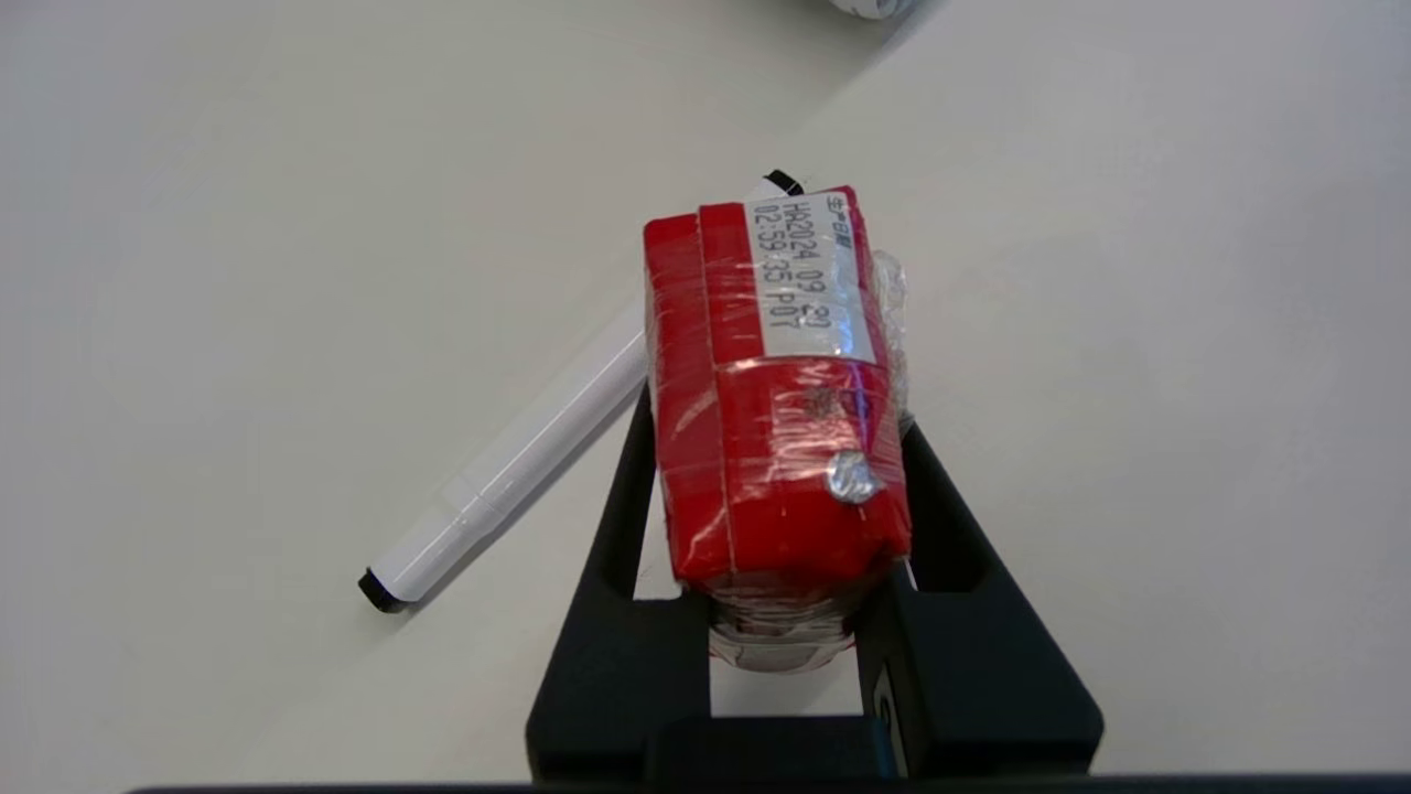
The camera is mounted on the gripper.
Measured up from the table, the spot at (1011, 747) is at 4.0 in.
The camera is 6.9 in above the table.
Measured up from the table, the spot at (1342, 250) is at 0.0 in.
